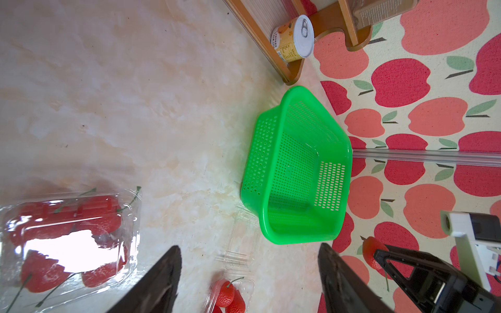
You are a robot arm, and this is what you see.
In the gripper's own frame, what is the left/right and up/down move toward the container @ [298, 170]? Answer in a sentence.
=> Aligning the claw with the container @ [298, 170] in the tool frame takes 0.144 m to the right and 0.175 m down.
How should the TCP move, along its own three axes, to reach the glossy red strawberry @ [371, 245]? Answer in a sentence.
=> In the end effector's own frame, reaching the glossy red strawberry @ [371, 245] takes a move of 0.204 m to the right, 0.167 m down and 0.131 m forward.
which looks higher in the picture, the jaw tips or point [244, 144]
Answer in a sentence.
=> Point [244, 144] is higher in the picture.
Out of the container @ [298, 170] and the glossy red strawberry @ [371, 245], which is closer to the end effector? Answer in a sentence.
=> Of the container @ [298, 170] and the glossy red strawberry @ [371, 245], the one the claw is nearest to is the glossy red strawberry.
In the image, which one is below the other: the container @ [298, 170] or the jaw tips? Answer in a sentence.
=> In the image, the jaw tips are below the container @ [298, 170].
